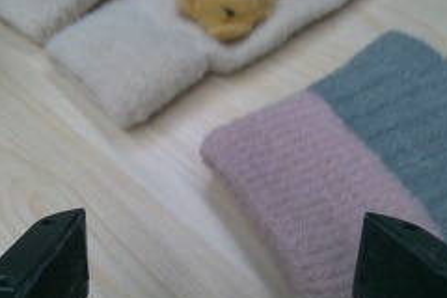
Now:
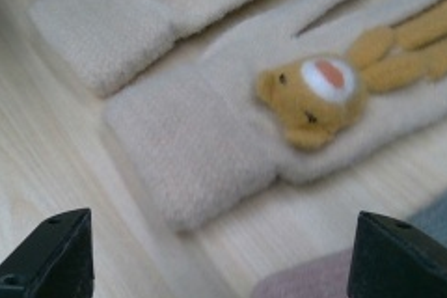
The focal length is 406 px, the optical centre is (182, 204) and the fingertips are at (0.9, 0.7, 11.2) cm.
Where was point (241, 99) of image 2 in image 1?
[168, 15]
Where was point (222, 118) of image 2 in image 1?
[153, 30]
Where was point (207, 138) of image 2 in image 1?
[142, 45]
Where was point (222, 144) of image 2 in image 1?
[156, 45]
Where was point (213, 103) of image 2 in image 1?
[143, 22]
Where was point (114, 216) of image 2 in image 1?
[69, 133]
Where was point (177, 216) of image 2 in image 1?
[125, 108]
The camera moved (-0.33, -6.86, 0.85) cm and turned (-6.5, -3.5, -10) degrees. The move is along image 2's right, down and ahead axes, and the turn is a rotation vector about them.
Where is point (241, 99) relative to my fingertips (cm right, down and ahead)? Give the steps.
In image 1: (168, 15)
Lens distortion: small
Without the rotation = (168, 15) rotated by (6.5, 3.5, 10) degrees = (232, -42)
Shift in y = -42 - 99 = -141 px
Pixels from centre = -42 - 204 = -246 px
Depth = (focal length * move down - pixels from centre * move ahead) / shift = (406 * (-6.86) - (-246) * 0.85) / (-141) = (-2785.16 - (-209.1)) / (-141) = -2576.06 / (-141) = 18.3 cm
Right of the camera = (x - centre x) * depth / focal length = (241 - 182) * 18.3 / 406 = 2.7 cm
Down from the camera = (y - centre y) * depth / focal length = (99 - 204) * 18.3 / 406 = -4.7 cm
From the fingertips = (right, down, depth) - fingertips = (2.7, -4.7, 18.3) - (0.9, 0.7, 11.2) = (1.8, -5.4, 7.1) cm
Between the fingers? no
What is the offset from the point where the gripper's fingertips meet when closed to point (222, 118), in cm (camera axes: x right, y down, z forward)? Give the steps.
In image 1: (153, 30)
Lens distortion: small
Without the rotation = (153, 30) rotated by (6.5, 3.5, 10) degrees = (213, -28)
Shift in y = -28 - 118 = -146 px
Pixels from centre = -28 - 204 = -232 px
Depth = (focal length * move down - pixels from centre * move ahead) / shift = (406 * (-6.86) - (-232) * 0.85) / (-146) = (-2785.16 - (-197.2)) / (-146) = -2587.96 / (-146) = 17.7 cm
Right of the camera = (x - centre x) * depth / focal length = (222 - 182) * 17.7 / 406 = 1.7 cm
Down from the camera = (y - centre y) * depth / focal length = (118 - 204) * 17.7 / 406 = -3.7 cm
From the fingertips = (right, down, depth) - fingertips = (1.7, -3.7, 17.7) - (0.9, 0.7, 11.2) = (0.8, -4.4, 6.5) cm
Between the fingers? no
